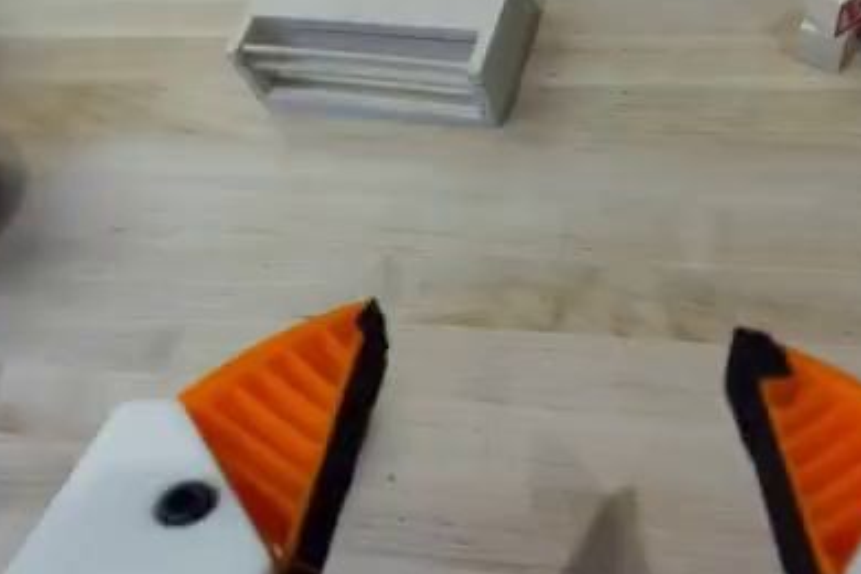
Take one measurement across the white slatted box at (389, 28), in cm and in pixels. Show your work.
Physical size: about 19.5 cm
Endpoints: (248, 19), (532, 39)
Size in pixels = sqrt((532 - 248)^2 + (39 - 19)^2) = 285 px
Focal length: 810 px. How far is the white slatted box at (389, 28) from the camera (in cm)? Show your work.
Distance = focal length * physical size / size in pixels = 810 * 19.5 / 285 = 55.4 cm
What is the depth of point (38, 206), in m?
0.58
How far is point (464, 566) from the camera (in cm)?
42.2
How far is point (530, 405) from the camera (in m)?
0.46
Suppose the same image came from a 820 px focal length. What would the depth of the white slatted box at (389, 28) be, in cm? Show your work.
Distance = focal length * physical size / size in pixels = 820 * 19.5 / 285 = 56.1 cm
